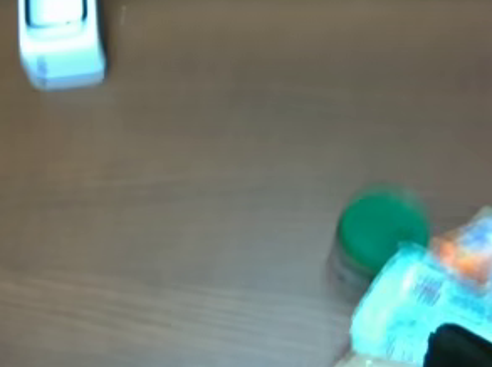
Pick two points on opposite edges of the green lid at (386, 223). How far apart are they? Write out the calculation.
Real size ~ 6.8 cm
Edge pixels: (343, 249), (420, 204)
Size in the image = sqrt((420 - 343)**2 + (249 - 204)**2) = 89 px
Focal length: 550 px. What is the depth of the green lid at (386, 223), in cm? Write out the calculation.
Distance = focal length * real size / size in the image = 550 * 6.8 / 89 = 42.0 cm
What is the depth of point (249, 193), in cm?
53.7
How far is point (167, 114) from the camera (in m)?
0.60
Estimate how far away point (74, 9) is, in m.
0.60
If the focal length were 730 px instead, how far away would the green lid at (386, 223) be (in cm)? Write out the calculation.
Distance = focal length * real size / size in the image = 730 * 6.8 / 89 = 55.8 cm
